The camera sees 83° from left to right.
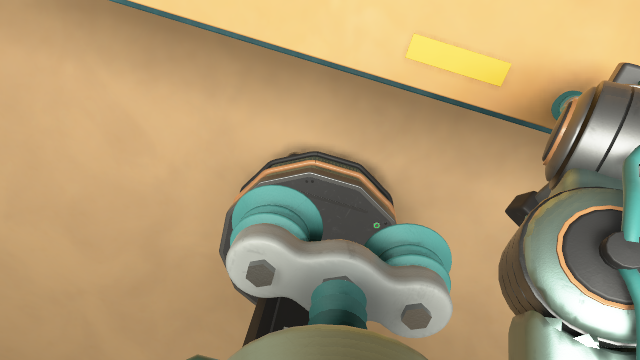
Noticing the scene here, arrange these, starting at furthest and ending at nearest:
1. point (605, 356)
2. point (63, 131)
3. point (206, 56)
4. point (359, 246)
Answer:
point (63, 131), point (206, 56), point (605, 356), point (359, 246)

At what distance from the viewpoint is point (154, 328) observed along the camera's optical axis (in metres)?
1.651

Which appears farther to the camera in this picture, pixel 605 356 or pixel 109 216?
pixel 109 216

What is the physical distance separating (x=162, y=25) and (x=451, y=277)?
4.372 ft

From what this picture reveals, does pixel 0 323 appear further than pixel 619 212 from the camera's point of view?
Yes

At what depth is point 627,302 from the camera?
149 millimetres

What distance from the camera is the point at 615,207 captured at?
165 millimetres

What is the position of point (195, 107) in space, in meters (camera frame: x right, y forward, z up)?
(-0.412, 1.208, 0.240)

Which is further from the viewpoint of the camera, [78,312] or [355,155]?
[78,312]

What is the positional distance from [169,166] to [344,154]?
62.7cm

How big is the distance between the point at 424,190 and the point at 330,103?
44.4cm

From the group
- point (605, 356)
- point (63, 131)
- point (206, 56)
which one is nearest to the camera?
point (605, 356)

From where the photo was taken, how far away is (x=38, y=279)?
1.584m

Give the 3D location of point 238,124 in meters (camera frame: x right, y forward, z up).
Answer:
(-0.273, 1.221, 0.186)

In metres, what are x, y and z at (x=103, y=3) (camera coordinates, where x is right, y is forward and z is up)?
(-0.652, 1.098, 0.531)

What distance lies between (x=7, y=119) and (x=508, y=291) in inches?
64.45

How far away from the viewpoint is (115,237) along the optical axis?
57.35 inches

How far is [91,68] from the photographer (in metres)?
1.182

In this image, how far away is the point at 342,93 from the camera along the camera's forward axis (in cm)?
115.1

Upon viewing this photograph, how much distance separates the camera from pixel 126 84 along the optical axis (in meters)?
1.195

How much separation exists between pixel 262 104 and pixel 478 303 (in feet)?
3.703

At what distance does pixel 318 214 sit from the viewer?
12.6cm

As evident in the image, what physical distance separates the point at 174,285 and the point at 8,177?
0.742 m
